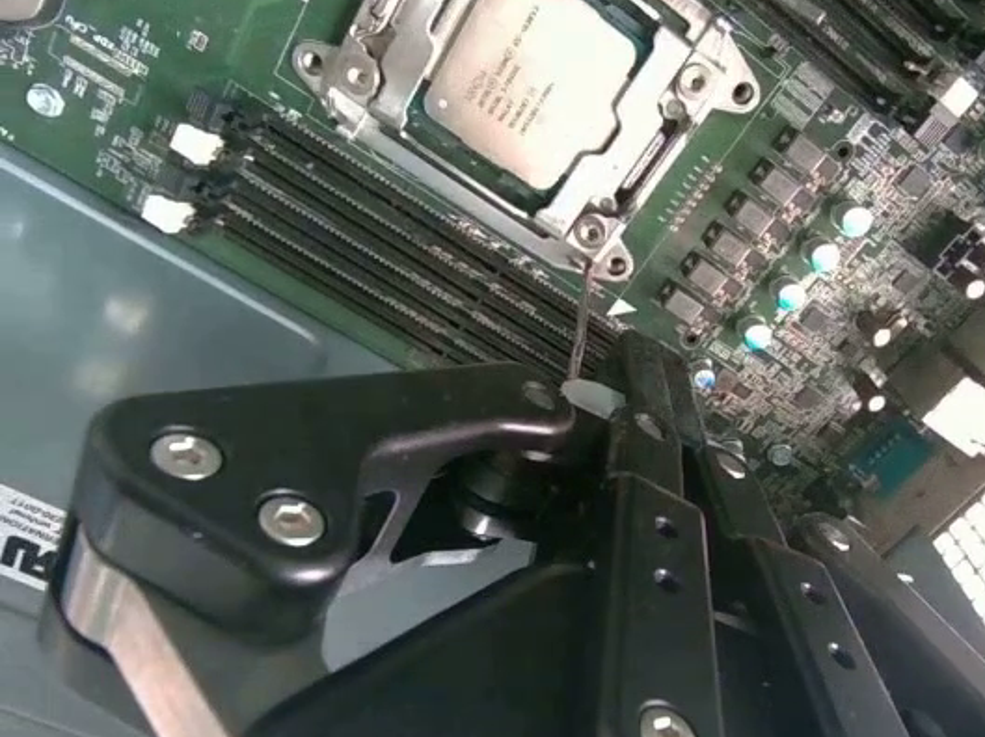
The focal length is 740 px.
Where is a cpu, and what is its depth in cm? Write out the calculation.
Location: (512, 75)
Edge pixels: (461, 28), (612, 133)
Span in pixels = √((612 - 461)² + (133 - 28)²) = 184 px
Actual span ≈ 4.5 cm
Depth = focal length · actual span / span in pixels = 740 · 4.5 / 184 = 18.1 cm
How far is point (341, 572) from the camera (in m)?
0.069
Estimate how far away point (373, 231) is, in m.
0.207
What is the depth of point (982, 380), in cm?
20.7
